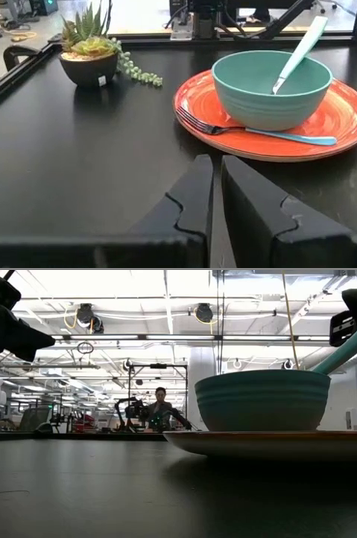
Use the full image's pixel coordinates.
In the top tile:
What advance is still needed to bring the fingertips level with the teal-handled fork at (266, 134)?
That'd be 276 millimetres.
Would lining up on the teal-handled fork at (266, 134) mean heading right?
Yes.
